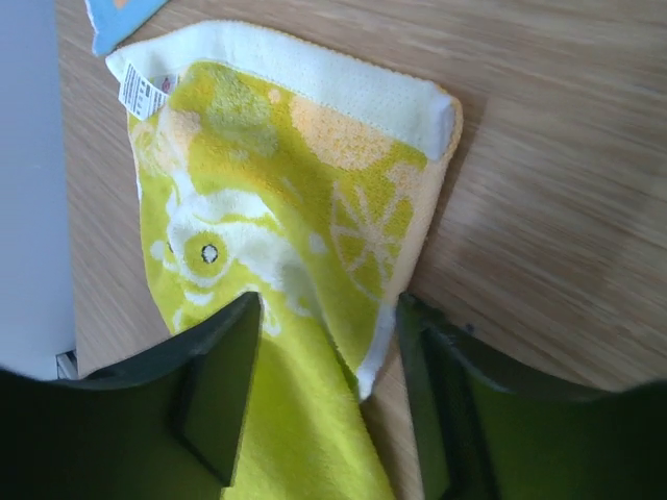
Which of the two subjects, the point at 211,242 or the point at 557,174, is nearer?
the point at 557,174

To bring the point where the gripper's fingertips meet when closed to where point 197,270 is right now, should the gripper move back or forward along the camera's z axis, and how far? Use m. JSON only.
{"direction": "forward", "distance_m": 0.046}

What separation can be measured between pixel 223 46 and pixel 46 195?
36.2cm

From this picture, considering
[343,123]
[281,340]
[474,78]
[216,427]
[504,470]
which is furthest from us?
[281,340]

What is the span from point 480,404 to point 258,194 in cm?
11.4

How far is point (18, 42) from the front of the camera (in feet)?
1.126

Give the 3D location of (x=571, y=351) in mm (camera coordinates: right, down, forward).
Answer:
(67, 29, 115)

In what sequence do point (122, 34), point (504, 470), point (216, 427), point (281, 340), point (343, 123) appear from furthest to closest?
point (122, 34) > point (281, 340) > point (343, 123) > point (216, 427) > point (504, 470)

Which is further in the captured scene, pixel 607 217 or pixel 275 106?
pixel 275 106

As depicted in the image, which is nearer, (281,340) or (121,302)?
(281,340)

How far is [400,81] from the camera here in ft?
0.420

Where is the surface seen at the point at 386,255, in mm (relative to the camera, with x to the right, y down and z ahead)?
(18, 2, 141)

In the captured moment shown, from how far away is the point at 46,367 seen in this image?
0.555 meters

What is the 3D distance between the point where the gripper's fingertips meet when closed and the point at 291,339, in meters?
0.027

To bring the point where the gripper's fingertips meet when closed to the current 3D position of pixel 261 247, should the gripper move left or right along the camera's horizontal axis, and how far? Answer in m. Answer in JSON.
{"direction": "left", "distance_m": 0.027}

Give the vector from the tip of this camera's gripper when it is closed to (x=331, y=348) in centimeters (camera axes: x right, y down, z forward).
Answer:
(0.2, 2.1, 1.1)

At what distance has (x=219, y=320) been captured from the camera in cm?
10.9

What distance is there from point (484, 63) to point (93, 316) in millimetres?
426

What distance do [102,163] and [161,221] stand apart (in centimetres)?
14.1

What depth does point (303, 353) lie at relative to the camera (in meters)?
0.161

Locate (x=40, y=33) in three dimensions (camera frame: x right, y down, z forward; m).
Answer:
(-0.250, -0.183, 0.342)

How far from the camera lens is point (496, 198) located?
0.119 meters

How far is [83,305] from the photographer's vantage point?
42.1 cm

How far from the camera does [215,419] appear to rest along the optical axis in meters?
0.093

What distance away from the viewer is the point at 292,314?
161mm

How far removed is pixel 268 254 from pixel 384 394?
0.074 meters

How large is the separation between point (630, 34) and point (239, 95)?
129 mm
